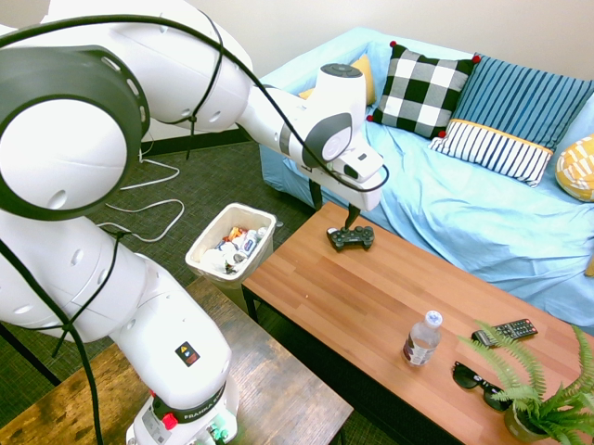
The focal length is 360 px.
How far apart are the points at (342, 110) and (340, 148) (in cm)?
5.8
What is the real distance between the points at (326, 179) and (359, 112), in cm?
17.5
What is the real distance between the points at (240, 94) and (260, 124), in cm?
22.9
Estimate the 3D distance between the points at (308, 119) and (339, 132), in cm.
5.1
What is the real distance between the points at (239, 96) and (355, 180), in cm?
34.9
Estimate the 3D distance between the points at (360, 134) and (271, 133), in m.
0.172
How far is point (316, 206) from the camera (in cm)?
83.3
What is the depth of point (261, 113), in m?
0.575
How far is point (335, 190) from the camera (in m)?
0.736
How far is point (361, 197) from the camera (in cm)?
69.0
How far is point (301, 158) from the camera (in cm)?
56.1
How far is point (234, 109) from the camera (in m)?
0.362
